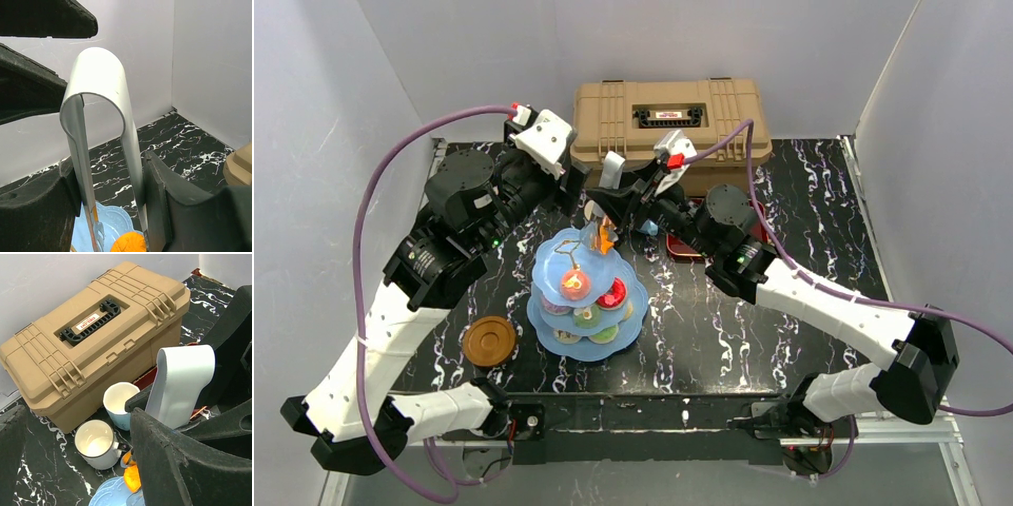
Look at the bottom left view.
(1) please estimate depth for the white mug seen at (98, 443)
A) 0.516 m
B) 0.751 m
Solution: A) 0.516 m
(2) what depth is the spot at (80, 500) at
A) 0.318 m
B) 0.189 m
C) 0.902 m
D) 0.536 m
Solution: D) 0.536 m
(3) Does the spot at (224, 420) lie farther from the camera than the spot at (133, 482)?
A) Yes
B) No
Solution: B) No
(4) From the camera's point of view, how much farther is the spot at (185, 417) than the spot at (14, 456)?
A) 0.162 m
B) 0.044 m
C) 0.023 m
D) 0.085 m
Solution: B) 0.044 m
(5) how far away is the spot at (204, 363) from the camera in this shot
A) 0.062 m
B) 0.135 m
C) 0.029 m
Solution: B) 0.135 m
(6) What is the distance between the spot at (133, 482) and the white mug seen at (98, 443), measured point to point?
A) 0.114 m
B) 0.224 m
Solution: B) 0.224 m
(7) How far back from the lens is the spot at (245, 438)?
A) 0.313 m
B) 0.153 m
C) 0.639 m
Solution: B) 0.153 m
